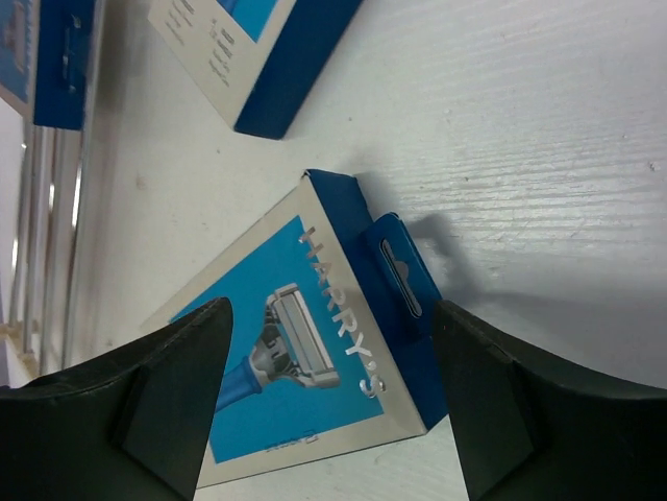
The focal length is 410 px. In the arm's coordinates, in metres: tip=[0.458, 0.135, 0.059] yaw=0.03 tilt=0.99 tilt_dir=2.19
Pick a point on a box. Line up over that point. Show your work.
Box: pixel (331, 373)
Spot straight below the gripper: (355, 292)
Offset right in the image ≈ -0.012 m
Offset up in the image ≈ -0.037 m
Image right, in the arm's axes = (cos(yaw), sin(yaw)) = (cos(0.03), sin(0.03)) = (1.000, 0.030)
Image up, in the arm's axes = (-sin(yaw), cos(yaw)) = (-0.030, 1.000)
Move = offset right × image right + offset up × image up = -0.012 × (1.000, 0.030) + (-0.037) × (-0.030, 1.000) = (-0.011, -0.037) m
Target = tip + move = (0.458, 0.135) + (-0.011, -0.037) = (0.447, 0.098) m
Distance to move = √((-0.011)² + (-0.037)²) = 0.039 m
Lined up to begin with (within 0.02 m)? 0.039 ≥ 0.02, so no
